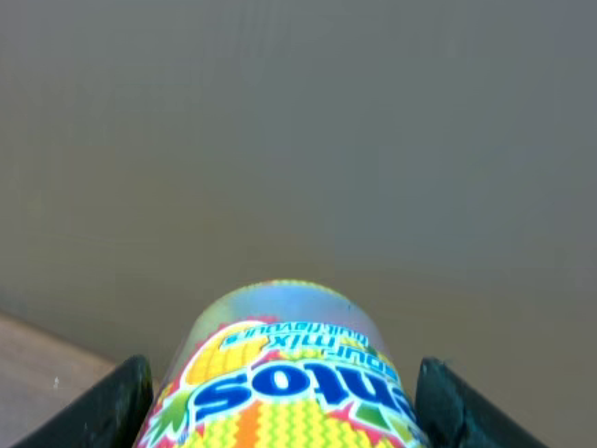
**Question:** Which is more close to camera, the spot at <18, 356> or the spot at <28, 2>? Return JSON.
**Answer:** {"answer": "spot at <28, 2>"}

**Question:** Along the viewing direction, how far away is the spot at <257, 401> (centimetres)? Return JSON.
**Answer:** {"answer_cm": 6.5}

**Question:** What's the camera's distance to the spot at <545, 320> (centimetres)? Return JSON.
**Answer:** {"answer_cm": 24.5}

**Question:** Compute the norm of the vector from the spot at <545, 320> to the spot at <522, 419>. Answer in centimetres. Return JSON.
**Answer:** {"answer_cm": 7.0}

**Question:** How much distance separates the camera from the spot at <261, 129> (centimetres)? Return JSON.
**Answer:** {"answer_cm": 24.9}

